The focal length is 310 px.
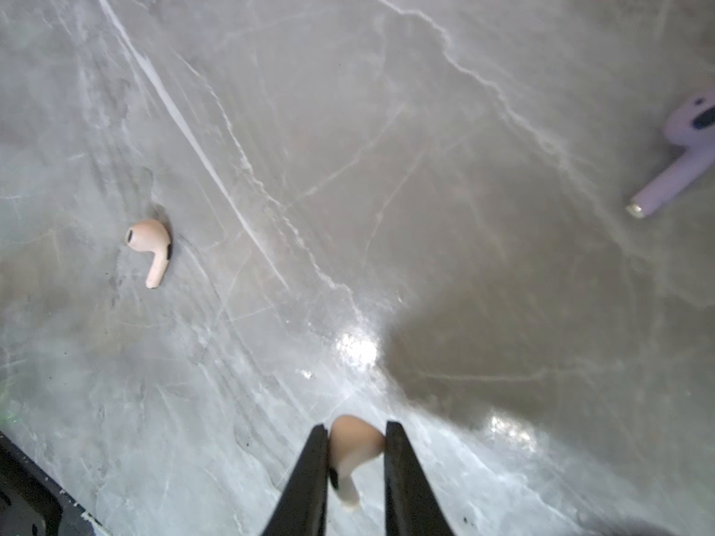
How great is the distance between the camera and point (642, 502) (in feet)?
0.335

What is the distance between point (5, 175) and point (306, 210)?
211 mm

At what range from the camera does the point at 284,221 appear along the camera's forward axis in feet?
0.425

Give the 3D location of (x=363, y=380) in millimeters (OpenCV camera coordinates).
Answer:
(2, 43, 128)

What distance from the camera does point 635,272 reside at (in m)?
0.095

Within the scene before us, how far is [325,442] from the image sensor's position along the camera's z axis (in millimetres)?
91

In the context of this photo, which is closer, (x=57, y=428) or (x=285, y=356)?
(x=285, y=356)

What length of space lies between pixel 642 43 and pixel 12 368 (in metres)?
0.367

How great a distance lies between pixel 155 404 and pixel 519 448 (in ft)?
0.587

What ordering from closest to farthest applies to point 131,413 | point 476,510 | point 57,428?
point 476,510, point 131,413, point 57,428

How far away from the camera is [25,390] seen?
0.695 ft

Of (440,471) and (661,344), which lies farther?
(440,471)

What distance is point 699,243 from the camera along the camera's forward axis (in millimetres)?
89

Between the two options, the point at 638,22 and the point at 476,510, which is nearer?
the point at 638,22

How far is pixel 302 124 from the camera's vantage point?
12.1 centimetres

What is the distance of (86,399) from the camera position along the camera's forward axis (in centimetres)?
19.1

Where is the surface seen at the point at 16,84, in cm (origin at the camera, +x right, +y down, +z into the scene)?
(-19.7, -9.9, 17.3)

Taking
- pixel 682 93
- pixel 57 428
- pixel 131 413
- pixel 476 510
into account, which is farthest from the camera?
pixel 57 428

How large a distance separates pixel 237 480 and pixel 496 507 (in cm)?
12.1

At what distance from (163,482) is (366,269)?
0.563ft

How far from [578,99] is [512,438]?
105mm

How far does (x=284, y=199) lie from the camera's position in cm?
12.8

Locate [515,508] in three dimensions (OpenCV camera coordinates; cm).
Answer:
(5.7, 8.1, 11.5)
